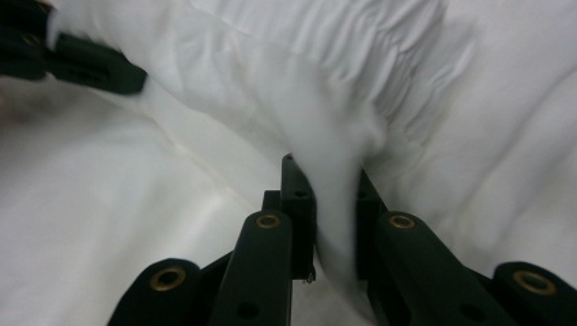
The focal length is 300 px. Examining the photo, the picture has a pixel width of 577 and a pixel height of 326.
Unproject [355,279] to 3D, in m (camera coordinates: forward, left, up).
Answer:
(0.081, -0.019, -0.032)

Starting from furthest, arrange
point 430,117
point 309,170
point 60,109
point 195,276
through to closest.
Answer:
point 60,109
point 430,117
point 309,170
point 195,276

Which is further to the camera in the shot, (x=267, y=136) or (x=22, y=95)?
(x=22, y=95)

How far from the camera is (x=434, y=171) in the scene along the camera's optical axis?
0.376 ft

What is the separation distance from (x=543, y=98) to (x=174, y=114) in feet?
0.560

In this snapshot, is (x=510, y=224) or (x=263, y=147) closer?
(x=510, y=224)

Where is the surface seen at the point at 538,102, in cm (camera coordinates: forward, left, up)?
(10.6, -9.0, 2.2)

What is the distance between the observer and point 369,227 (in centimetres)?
7.9

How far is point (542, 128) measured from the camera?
0.325 ft

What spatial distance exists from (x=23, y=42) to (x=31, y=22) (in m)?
0.013

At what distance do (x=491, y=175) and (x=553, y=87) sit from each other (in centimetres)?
4.2

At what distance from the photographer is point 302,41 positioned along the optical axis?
120mm

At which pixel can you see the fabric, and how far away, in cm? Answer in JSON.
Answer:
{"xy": [340, 204], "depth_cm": 8.2}

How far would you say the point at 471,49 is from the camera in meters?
0.133

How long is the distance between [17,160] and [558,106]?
0.304 m

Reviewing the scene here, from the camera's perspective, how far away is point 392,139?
0.408ft

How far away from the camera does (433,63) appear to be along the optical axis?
5.24 inches

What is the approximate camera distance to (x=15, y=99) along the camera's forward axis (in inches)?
9.11
